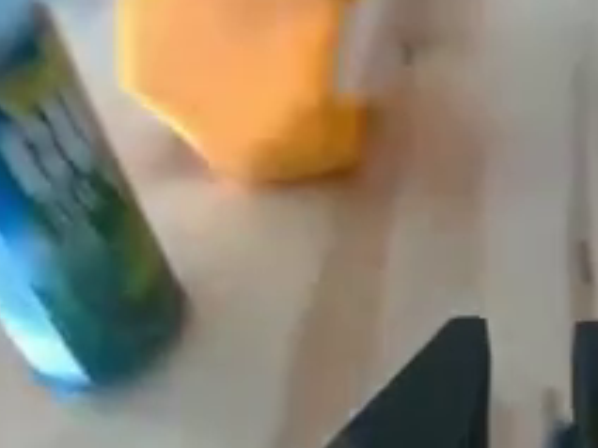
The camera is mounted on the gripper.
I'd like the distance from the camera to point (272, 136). 441mm
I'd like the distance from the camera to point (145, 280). 371mm
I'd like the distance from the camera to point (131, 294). 367mm
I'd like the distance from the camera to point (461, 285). 388mm
